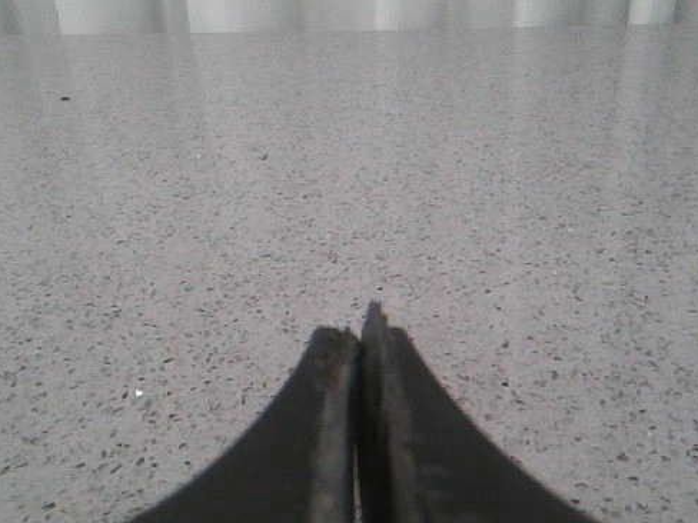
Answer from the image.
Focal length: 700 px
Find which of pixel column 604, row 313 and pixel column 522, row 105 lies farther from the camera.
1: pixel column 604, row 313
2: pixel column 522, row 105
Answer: 2
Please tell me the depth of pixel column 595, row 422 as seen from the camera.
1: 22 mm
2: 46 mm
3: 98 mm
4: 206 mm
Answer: 4
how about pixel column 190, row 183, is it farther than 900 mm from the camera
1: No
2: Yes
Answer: 1
